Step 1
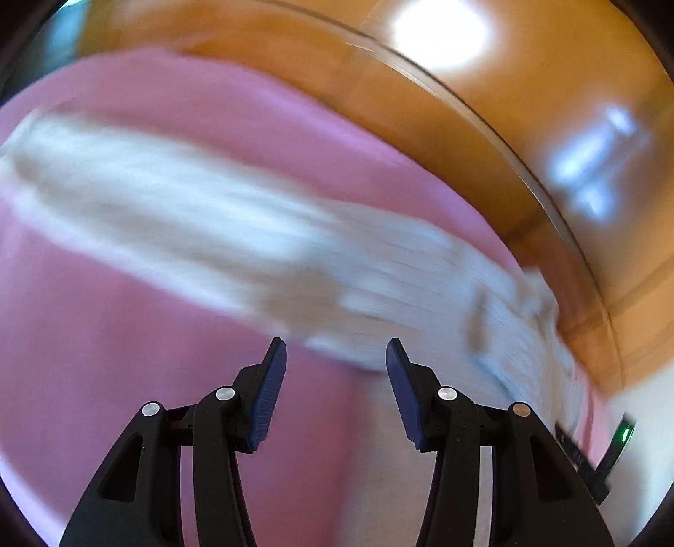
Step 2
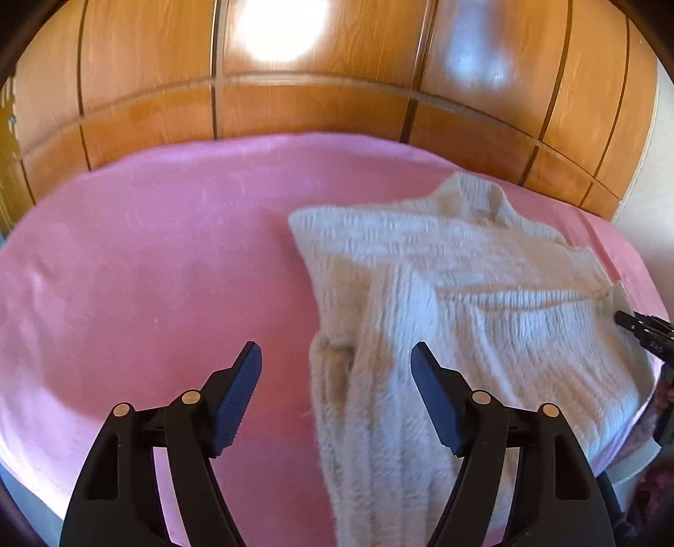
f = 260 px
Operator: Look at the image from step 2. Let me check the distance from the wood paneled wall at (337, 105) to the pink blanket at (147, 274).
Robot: around 440 millimetres
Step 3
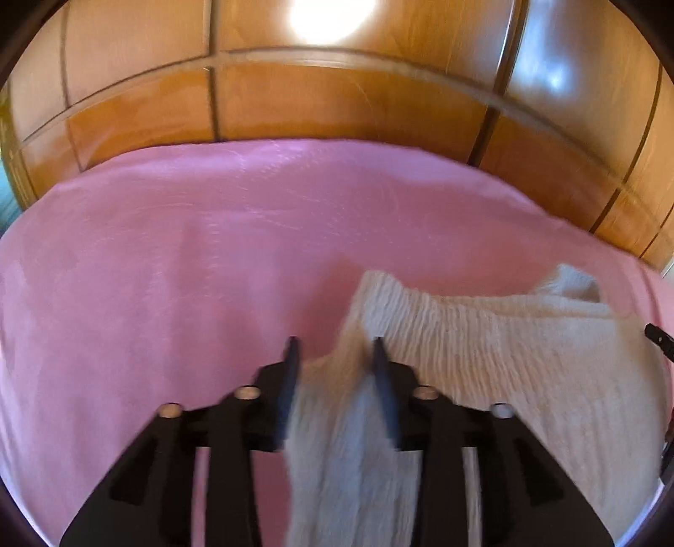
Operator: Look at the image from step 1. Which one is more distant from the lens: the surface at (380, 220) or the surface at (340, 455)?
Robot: the surface at (380, 220)
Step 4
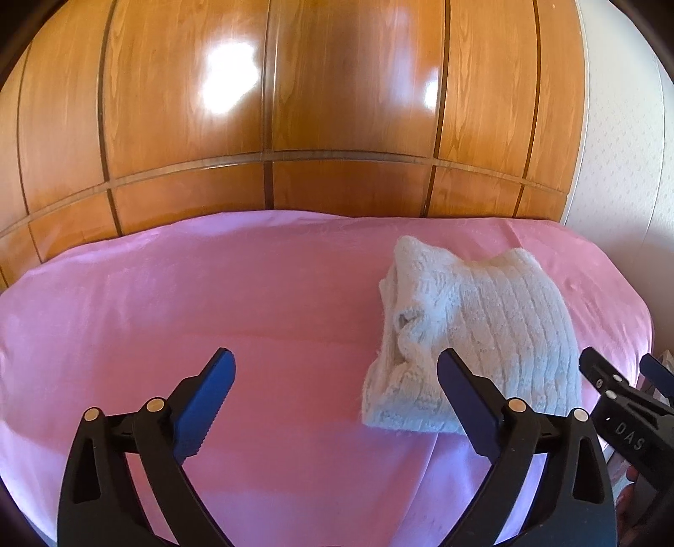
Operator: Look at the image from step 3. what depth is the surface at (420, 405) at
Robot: around 72 millimetres
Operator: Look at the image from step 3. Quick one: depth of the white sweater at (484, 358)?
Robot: around 126 millimetres
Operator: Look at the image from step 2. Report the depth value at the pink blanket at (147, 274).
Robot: around 186 millimetres
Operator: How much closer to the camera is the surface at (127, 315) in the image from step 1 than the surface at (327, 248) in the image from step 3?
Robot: 103 millimetres
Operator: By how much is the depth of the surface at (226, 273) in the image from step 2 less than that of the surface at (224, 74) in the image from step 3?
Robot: 42 millimetres
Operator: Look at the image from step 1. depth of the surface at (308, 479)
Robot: around 100 millimetres
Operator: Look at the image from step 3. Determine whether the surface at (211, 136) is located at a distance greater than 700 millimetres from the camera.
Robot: no
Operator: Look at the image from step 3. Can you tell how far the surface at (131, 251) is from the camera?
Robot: around 174 millimetres
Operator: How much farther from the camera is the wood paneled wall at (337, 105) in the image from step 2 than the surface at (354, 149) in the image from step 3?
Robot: 127 millimetres
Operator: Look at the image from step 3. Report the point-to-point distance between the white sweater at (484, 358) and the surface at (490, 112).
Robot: around 339 millimetres
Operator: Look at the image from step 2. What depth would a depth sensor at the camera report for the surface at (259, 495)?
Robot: around 98 millimetres
